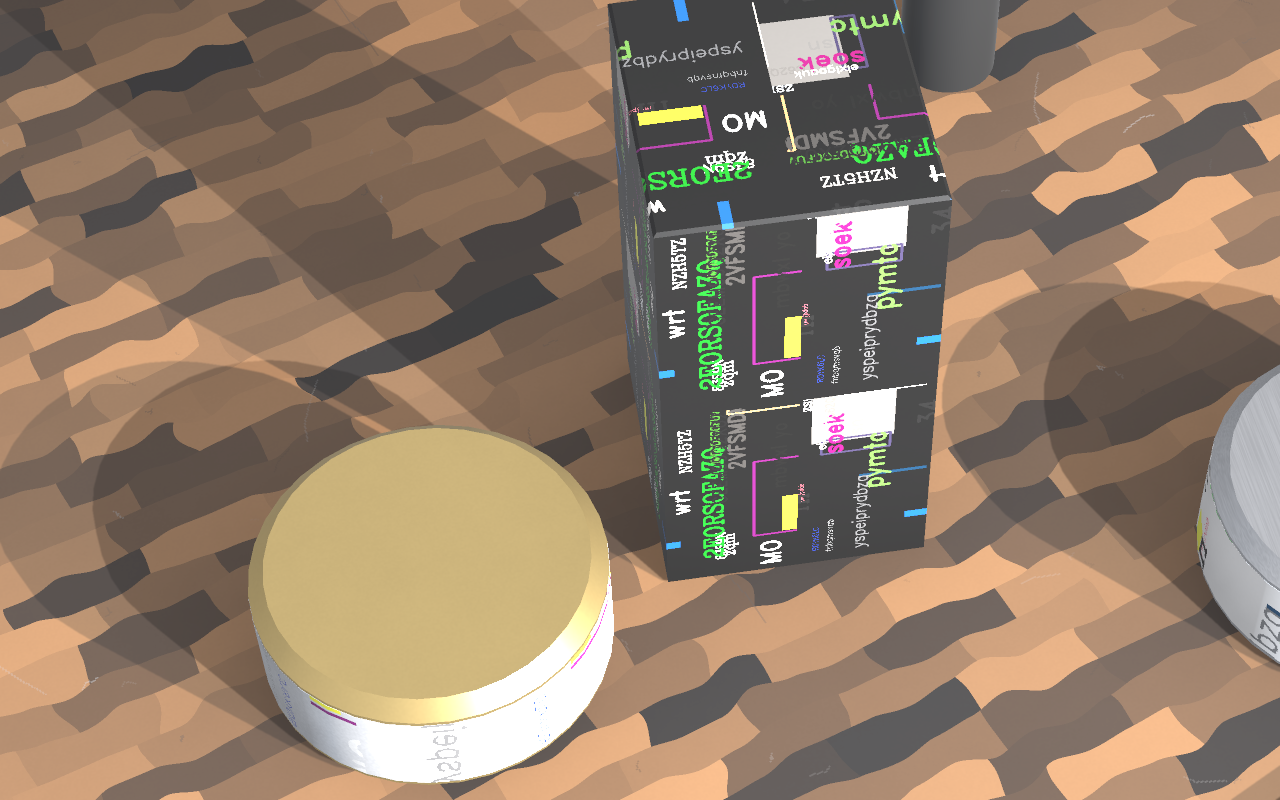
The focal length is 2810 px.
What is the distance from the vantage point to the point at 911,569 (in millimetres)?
694

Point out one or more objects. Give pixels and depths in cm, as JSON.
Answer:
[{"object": "can", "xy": [433, 603], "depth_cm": 65.0}]

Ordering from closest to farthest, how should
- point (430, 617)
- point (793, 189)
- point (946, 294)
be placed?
point (793, 189)
point (430, 617)
point (946, 294)

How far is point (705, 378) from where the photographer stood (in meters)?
0.632

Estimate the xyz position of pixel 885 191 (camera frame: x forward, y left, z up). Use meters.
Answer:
(0.597, -0.052, 0.044)

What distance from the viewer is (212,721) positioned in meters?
0.673

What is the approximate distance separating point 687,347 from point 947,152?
183 millimetres

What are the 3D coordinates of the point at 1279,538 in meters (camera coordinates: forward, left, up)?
(0.653, -0.148, -0.032)

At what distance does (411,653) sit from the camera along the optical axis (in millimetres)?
642

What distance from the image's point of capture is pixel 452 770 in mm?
651

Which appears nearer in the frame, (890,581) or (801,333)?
(801,333)

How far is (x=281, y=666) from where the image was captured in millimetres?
645

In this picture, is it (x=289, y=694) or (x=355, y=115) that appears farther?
(x=355, y=115)

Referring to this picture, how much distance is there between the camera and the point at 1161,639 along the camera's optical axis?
2.227ft

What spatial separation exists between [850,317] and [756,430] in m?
0.042

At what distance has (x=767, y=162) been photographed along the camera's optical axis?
60.3 centimetres

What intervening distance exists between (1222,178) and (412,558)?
259mm

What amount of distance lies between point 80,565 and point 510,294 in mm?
136
